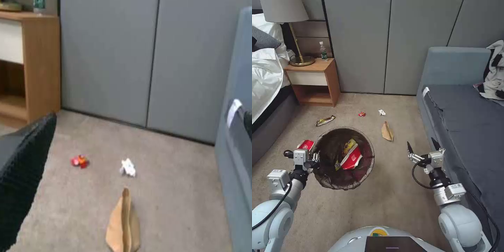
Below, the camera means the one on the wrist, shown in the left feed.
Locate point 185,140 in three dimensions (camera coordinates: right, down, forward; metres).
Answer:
(0.340, 0.059, 1.210)

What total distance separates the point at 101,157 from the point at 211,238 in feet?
1.723

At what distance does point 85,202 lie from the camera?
0.758 metres

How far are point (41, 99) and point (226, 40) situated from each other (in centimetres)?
97.7

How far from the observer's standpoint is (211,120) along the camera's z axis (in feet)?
3.782

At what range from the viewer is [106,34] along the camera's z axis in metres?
1.169

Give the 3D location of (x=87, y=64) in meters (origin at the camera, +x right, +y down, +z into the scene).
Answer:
(-0.226, -0.272, 1.251)

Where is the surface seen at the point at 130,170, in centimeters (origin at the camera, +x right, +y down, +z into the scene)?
(1.9, 14.1, 92.8)

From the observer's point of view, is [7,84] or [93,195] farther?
[7,84]

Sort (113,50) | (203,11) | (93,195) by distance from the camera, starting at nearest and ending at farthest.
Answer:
(93,195) < (203,11) < (113,50)

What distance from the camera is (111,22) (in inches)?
44.87

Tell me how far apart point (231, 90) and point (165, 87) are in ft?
1.130

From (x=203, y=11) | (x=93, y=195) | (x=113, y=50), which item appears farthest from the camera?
(x=113, y=50)

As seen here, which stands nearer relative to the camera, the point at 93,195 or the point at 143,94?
the point at 93,195

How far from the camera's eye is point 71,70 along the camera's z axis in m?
1.292

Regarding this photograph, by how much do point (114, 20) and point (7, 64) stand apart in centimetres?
74.5

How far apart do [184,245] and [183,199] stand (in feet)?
0.608

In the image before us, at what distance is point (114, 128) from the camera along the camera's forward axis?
1226mm

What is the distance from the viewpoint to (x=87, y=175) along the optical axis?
2.883 feet

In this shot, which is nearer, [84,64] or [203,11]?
[203,11]

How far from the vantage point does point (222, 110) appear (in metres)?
1.007

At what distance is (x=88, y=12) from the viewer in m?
1.158

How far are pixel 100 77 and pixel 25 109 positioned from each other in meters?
0.430
